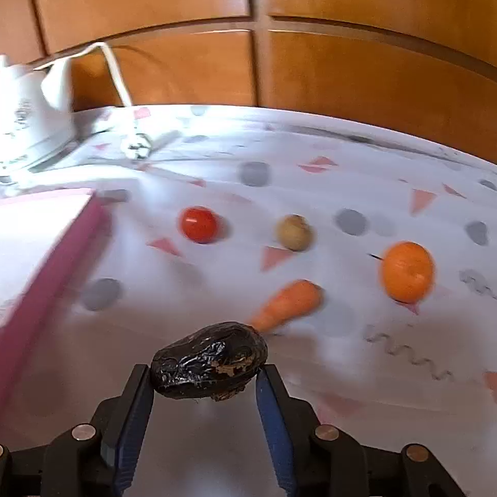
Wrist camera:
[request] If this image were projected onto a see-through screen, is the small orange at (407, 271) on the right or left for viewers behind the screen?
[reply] left
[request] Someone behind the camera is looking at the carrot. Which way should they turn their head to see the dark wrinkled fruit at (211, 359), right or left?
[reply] left
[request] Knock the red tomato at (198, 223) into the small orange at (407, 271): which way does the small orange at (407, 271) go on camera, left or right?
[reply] right
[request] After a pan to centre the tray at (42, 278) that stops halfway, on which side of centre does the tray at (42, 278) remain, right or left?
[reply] left
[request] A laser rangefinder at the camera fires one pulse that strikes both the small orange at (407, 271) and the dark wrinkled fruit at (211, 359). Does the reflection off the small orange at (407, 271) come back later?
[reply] yes
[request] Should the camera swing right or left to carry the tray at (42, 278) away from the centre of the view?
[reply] right
